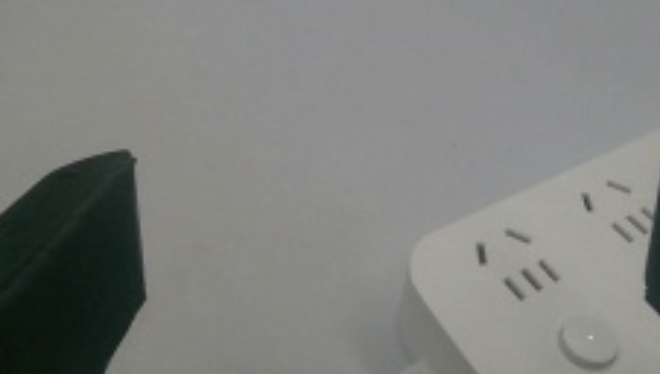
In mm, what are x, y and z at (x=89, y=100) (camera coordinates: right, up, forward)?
(-109, 39, 284)

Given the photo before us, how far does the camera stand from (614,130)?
271mm

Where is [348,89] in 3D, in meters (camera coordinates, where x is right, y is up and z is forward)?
(0.009, 0.045, 0.290)

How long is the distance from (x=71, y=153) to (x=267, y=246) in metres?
0.10

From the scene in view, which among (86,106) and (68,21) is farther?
(68,21)

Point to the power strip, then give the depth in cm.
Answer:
(579, 287), 18.0 cm

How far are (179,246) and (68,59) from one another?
0.14 meters

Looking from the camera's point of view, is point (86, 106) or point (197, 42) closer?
point (86, 106)

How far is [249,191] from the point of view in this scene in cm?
24.8

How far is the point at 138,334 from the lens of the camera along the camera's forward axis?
0.21 m

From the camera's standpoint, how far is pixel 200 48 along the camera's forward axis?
312 millimetres

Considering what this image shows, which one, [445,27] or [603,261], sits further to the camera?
[445,27]

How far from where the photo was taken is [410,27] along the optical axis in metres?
0.33

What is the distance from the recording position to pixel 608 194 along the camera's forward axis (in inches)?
8.03

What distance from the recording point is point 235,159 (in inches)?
10.21

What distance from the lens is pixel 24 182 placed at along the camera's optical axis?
0.25m

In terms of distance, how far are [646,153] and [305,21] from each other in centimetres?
18.1

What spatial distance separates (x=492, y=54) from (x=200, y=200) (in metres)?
0.16
